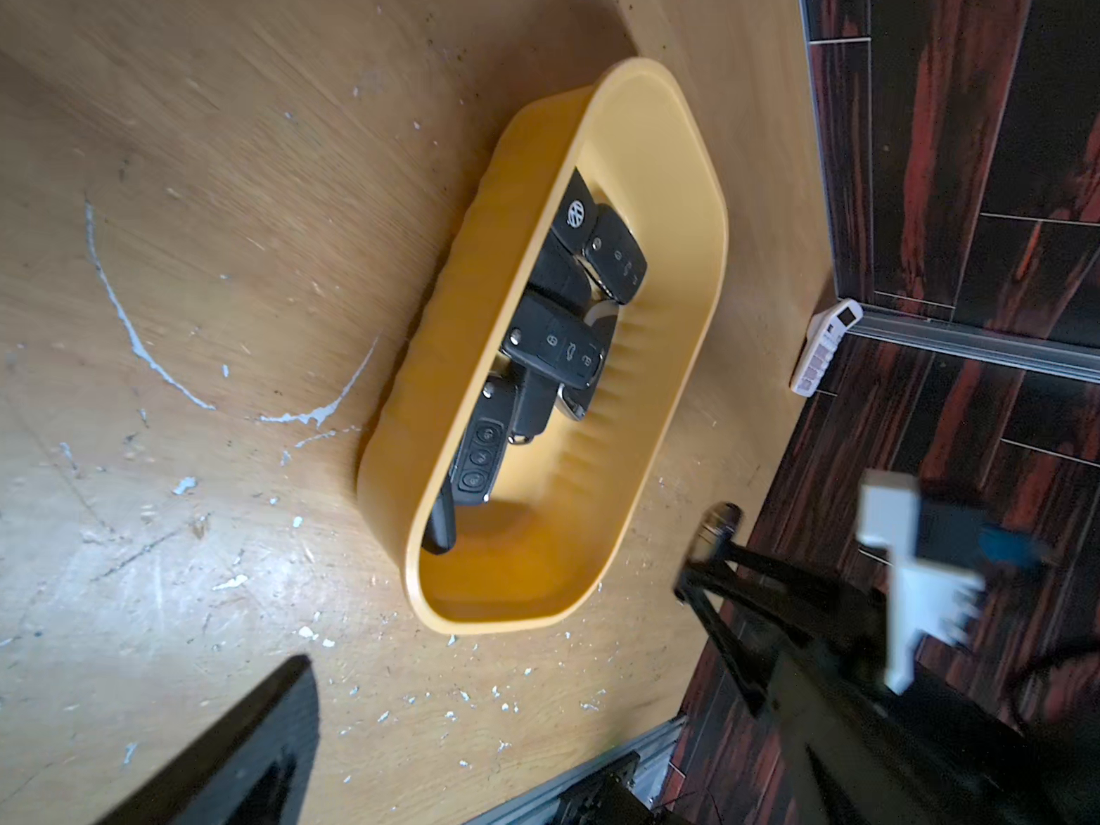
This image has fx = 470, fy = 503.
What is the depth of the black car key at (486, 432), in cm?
24.2
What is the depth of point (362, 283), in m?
0.203
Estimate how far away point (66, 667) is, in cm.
16.6
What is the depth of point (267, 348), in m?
0.183
